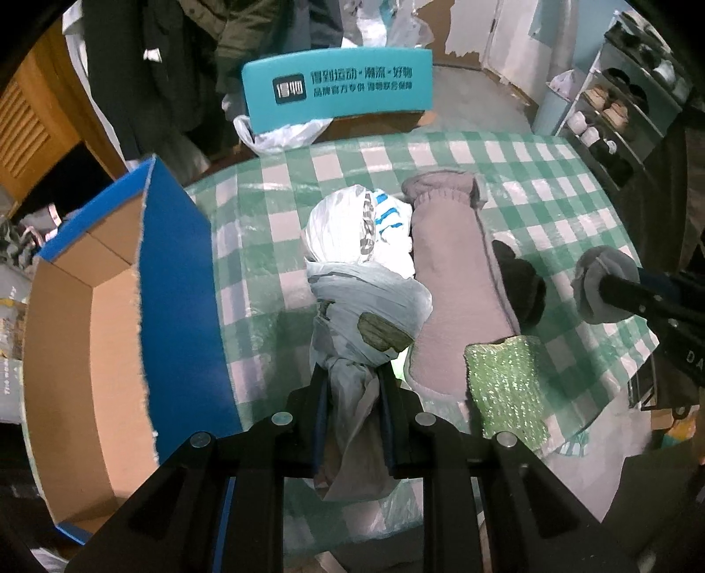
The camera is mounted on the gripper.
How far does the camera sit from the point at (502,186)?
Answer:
29.7 centimetres
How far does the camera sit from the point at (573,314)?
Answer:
24.0 centimetres
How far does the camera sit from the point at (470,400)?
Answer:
20.7 centimetres
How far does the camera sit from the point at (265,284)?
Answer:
23.3 centimetres
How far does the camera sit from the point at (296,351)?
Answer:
21.7 centimetres
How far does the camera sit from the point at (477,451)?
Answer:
6.5 centimetres
